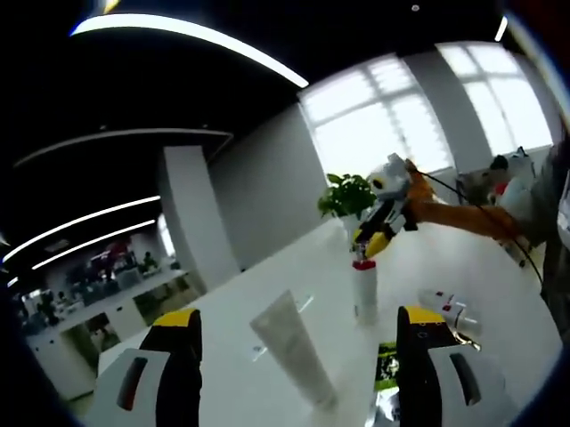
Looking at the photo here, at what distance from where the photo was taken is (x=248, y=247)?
379.0 centimetres

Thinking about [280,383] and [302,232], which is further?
[302,232]

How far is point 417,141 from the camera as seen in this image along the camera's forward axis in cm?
187.0

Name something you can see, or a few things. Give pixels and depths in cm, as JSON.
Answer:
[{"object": "white tube", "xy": [293, 350], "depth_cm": 15.6}, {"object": "white table", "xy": [268, 293], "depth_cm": 66.7}, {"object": "potted plant", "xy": [347, 197], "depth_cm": 99.4}]

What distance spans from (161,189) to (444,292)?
11.361 feet

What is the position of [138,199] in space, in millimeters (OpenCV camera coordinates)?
(-3828, -612, 3429)

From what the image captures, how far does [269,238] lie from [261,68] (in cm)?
281.4

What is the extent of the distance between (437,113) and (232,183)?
3.705 metres

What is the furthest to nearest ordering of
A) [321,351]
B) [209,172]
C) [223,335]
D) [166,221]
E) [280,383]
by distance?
[209,172] > [166,221] > [223,335] > [321,351] > [280,383]

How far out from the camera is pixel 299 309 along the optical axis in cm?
48.7

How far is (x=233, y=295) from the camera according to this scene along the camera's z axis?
0.737m

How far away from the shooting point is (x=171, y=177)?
234.1 centimetres

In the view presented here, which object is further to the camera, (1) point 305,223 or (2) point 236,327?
(1) point 305,223

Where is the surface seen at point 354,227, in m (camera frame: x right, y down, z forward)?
(0.326, 0.015, 0.991)

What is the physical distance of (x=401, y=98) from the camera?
177.8 centimetres

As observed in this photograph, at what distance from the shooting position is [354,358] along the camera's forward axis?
0.810ft

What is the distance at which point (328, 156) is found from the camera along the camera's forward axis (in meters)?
2.580

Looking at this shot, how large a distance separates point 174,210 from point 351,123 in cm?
284.2
